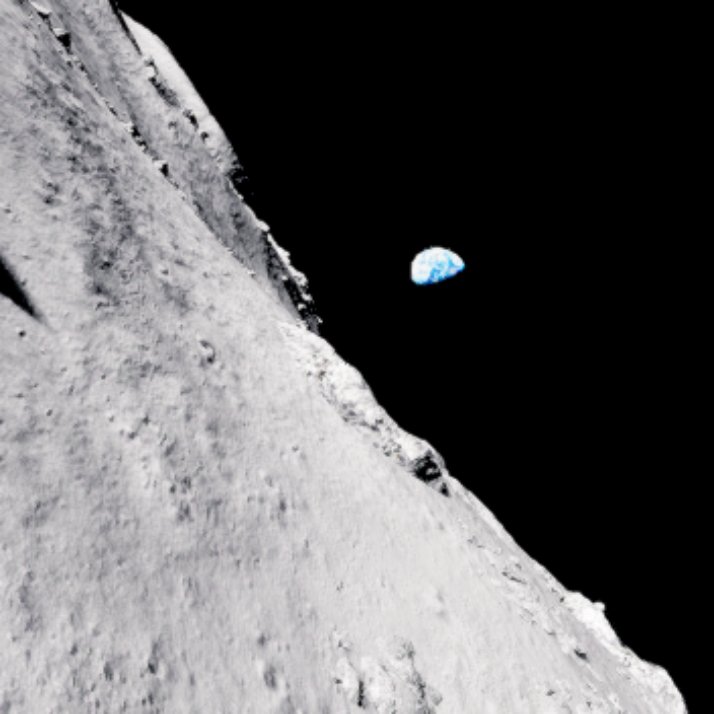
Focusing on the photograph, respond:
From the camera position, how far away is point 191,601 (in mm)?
15025

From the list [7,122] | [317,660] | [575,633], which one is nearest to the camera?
[317,660]

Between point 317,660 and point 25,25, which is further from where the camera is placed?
point 25,25

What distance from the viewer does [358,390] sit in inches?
1520

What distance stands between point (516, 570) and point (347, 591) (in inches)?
680

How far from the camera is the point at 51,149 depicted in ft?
89.5

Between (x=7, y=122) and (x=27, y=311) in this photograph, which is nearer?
(x=27, y=311)

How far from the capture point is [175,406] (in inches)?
857

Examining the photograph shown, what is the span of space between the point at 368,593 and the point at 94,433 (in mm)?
11287

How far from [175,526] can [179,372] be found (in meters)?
8.33

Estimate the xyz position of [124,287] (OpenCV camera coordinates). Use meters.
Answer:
(-8.22, -2.51, 24.79)

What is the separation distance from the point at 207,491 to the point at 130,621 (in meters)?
6.80

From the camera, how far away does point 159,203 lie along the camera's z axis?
42.7 metres

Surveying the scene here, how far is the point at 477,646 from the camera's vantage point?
25708 millimetres

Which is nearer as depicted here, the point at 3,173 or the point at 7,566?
the point at 7,566

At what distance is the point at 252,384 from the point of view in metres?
30.0

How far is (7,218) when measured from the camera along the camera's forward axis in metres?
19.9

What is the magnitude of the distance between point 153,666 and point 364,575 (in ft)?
40.5

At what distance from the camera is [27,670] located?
9.96 metres

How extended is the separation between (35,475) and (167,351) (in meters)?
11.1

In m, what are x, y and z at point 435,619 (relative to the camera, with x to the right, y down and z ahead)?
(3.14, 10.28, 25.04)

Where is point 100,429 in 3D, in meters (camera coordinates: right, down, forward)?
(-6.21, 1.80, 16.95)

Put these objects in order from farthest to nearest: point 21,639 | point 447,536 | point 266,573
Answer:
point 447,536
point 266,573
point 21,639
